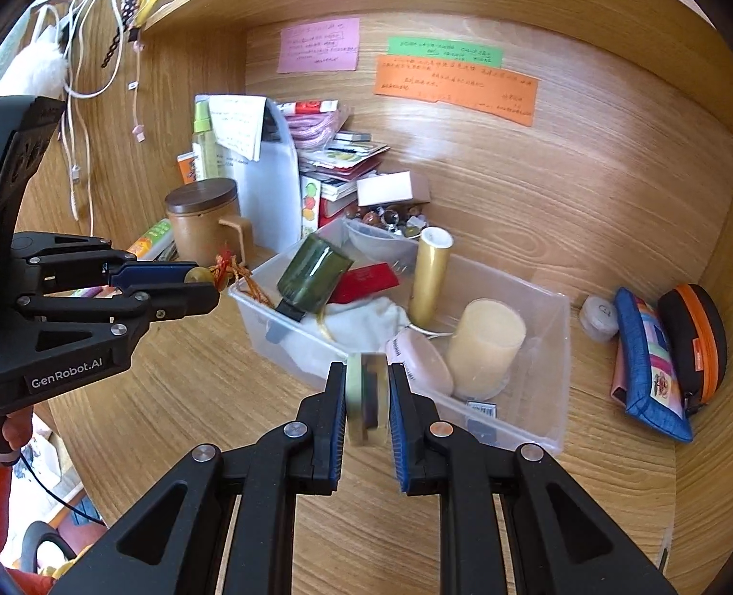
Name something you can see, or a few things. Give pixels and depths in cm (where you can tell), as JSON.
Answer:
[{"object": "cream candle", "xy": [483, 348], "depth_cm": 20.1}, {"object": "gold tube", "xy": [428, 279], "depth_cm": 24.3}, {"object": "pale green block", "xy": [366, 398], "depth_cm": 9.9}, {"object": "pink jar", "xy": [424, 358], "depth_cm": 20.1}, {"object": "clear bin", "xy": [546, 413]}, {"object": "dark green bottle", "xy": [313, 273], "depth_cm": 22.0}]

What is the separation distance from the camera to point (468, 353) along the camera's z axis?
0.211 meters

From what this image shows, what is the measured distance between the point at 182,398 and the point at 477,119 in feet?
1.436

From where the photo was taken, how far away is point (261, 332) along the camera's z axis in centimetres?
22.7

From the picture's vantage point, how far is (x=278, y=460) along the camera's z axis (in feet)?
0.207

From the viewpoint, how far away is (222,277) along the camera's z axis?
0.161m

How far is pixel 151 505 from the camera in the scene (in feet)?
0.136

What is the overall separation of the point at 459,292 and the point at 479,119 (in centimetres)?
21.8

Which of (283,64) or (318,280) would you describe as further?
(283,64)

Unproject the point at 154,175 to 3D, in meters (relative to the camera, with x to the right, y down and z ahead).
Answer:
(-0.325, -0.189, 0.341)

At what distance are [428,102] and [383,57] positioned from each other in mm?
91

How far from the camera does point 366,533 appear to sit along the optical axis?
0.151 metres

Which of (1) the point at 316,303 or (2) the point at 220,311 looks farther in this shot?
(2) the point at 220,311

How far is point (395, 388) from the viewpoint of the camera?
0.328 feet

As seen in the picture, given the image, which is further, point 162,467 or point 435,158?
point 435,158

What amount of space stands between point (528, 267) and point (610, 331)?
0.147 metres

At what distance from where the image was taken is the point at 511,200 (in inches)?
13.20

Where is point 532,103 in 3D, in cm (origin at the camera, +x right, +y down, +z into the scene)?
(19.5, -22.9, 25.2)
